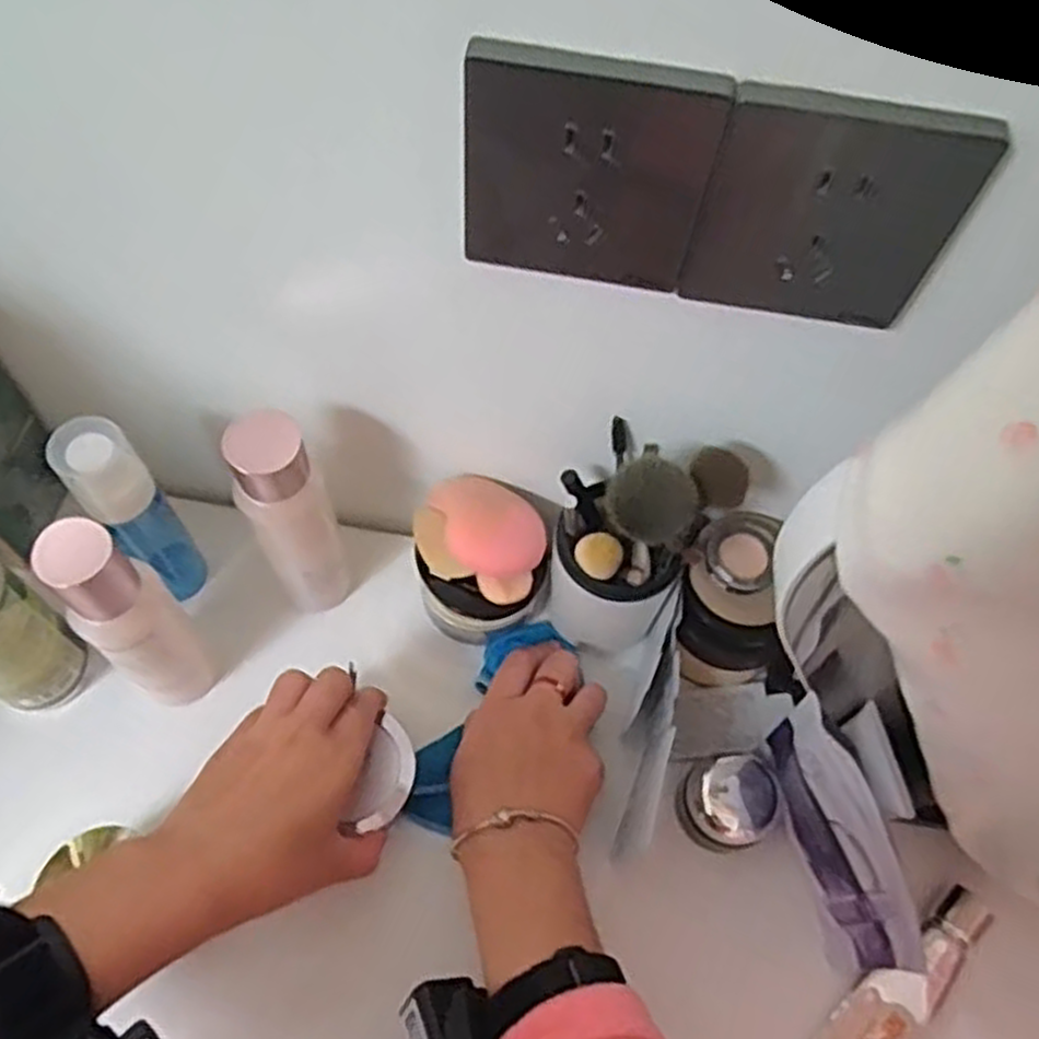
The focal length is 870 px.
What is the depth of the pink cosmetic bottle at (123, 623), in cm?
45.0
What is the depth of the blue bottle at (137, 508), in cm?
49.1
